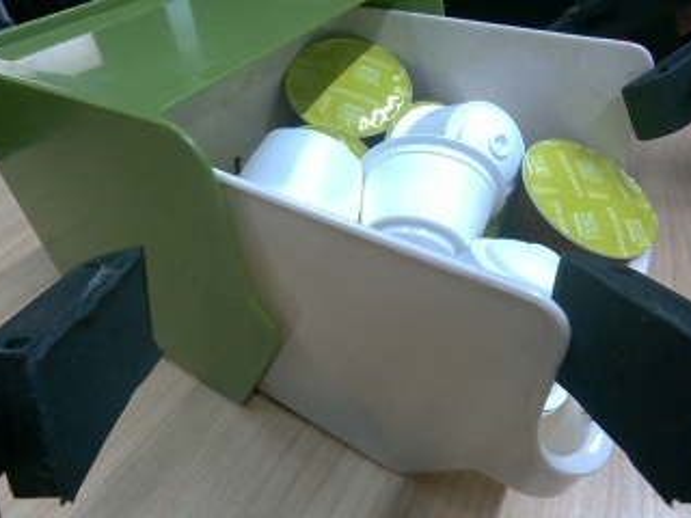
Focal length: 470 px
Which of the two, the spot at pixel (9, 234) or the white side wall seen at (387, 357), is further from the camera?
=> spot at pixel (9, 234)
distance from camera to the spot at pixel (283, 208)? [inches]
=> 3.7
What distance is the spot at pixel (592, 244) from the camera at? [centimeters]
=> 16.1
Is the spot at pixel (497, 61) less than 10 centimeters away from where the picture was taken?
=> No
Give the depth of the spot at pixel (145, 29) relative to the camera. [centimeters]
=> 17.2
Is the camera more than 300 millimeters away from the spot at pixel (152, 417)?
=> No
